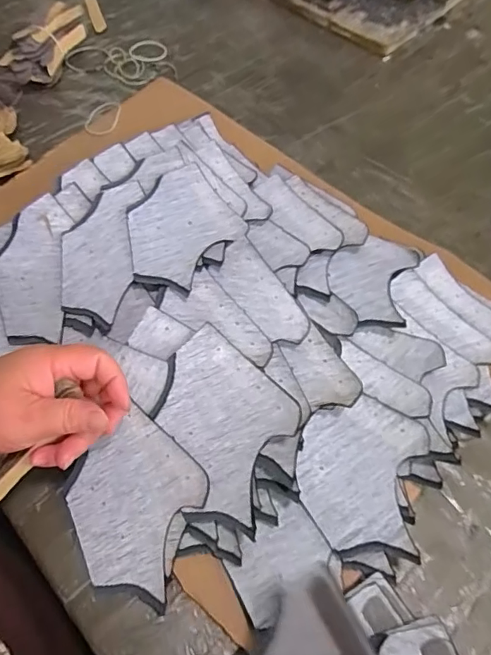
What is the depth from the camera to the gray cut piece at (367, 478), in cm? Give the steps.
Edges: (361, 396), (360, 546)
True span parallel to the image plane ≈ 10.9 cm
Span in pixels = √((361 - 360)² + (546 - 396)²) = 150 px
Focal length ≈ 500 px
Distance = focal length · true span / span in pixels = 500 · 10.9 / 150 = 36.3 cm
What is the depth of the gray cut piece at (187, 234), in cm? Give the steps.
Edges: (135, 279), (219, 196)
True span parallel to the image plane ≈ 10.7 cm
Span in pixels = √((219 - 135)² + (279 - 196)²) = 118 px
Distance = focal length · true span / span in pixels = 500 · 10.7 / 118 = 45.3 cm
